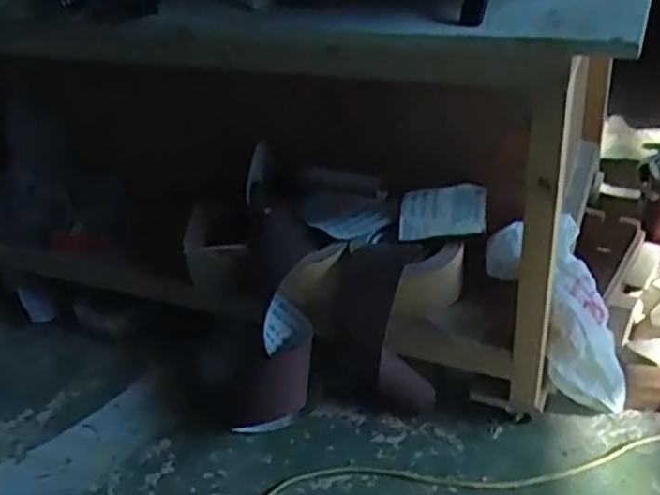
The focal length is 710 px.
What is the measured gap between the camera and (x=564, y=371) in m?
1.180

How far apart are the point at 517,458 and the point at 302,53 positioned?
2.477 feet

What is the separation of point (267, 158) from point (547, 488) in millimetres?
729

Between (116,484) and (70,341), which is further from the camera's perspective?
(70,341)

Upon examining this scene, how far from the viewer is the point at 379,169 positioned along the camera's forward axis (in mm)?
1231

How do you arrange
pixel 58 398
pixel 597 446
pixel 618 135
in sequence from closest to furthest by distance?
1. pixel 597 446
2. pixel 58 398
3. pixel 618 135

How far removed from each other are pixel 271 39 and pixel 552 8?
0.420 meters

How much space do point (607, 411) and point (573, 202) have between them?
0.432m

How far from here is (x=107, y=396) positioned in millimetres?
1383

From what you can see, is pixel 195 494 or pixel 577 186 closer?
pixel 195 494

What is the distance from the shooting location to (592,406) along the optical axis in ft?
4.045

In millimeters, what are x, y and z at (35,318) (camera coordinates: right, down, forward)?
(-641, 154, 1554)

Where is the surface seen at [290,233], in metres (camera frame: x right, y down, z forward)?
(-0.072, -0.024, 1.285)

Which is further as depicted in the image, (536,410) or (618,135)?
(618,135)

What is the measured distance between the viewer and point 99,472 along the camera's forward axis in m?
1.253

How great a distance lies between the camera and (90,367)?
4.742ft

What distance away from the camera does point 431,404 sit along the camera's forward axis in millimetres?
1248

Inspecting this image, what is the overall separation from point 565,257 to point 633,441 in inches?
13.56

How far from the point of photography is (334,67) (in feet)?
3.568

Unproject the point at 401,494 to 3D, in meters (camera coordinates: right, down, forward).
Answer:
(0.117, 0.402, 1.159)

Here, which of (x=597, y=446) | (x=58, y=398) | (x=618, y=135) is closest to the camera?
(x=597, y=446)

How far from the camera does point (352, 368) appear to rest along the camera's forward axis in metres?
1.311

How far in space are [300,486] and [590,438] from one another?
1.613 ft
